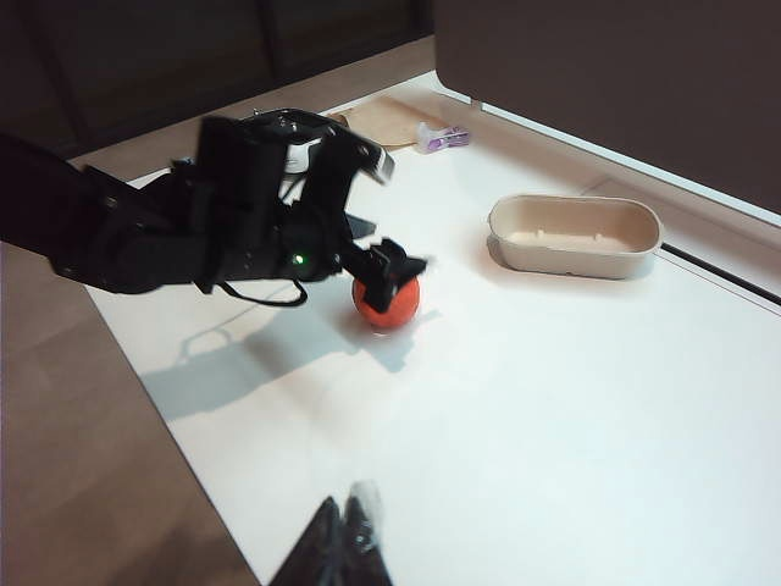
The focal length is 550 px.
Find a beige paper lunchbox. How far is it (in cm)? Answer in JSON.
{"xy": [590, 237], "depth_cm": 69.8}
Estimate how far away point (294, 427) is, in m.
0.510
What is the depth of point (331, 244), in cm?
47.8
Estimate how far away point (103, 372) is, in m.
1.541
